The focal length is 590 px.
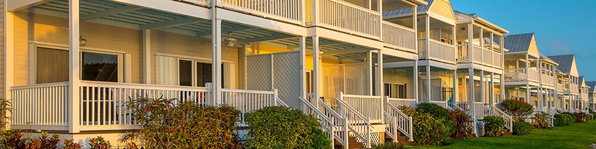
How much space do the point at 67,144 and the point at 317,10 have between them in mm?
8248

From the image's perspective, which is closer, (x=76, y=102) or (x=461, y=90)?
(x=76, y=102)

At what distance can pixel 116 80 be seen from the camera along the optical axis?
573 inches

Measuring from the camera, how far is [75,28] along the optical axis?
10.7 metres

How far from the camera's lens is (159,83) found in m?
15.4

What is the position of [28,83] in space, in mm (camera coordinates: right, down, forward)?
(-5700, 194, 12471)

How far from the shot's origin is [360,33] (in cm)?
1806

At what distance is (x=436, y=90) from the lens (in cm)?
3248

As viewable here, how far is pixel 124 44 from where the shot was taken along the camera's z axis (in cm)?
1463

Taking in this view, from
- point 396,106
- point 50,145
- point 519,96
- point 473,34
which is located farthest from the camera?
point 519,96

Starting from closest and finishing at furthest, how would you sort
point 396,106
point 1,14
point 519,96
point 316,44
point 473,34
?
point 1,14
point 316,44
point 396,106
point 473,34
point 519,96

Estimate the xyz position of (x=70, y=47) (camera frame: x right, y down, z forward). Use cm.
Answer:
(-411, -48, 1066)

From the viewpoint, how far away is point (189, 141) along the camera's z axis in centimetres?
1153

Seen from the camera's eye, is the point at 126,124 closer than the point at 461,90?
Yes

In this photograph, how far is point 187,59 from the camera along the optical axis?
16.4m

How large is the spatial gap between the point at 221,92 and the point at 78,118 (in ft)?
11.8

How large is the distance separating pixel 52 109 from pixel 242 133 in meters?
4.41

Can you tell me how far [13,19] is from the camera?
12.3m

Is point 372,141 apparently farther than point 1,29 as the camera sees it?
Yes

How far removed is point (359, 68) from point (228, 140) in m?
8.85

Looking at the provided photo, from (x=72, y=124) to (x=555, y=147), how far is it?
15445 millimetres

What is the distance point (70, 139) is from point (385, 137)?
11181 millimetres

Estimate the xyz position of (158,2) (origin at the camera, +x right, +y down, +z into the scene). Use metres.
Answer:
(-2.85, -1.47, 12.11)
